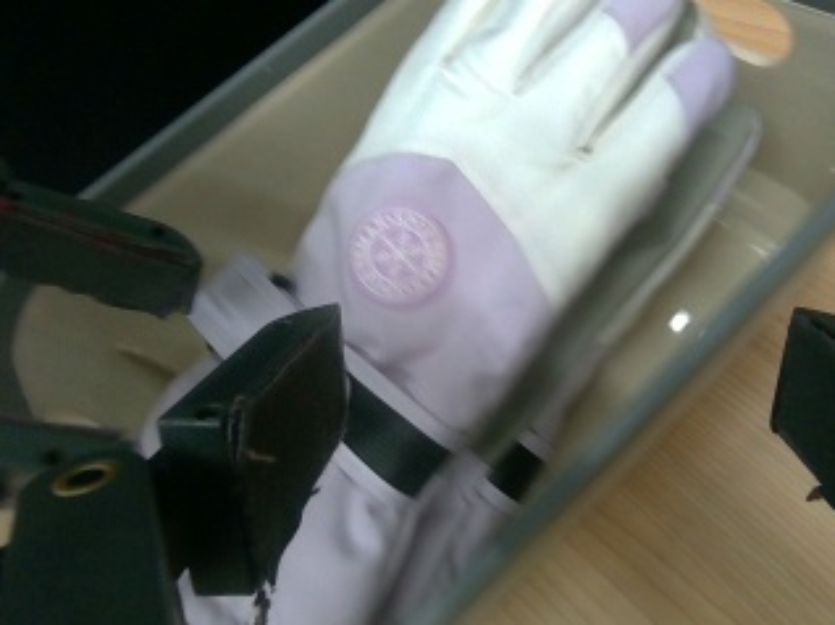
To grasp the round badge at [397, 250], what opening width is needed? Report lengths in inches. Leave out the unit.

1.2

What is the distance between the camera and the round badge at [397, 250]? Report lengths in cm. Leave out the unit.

16.9

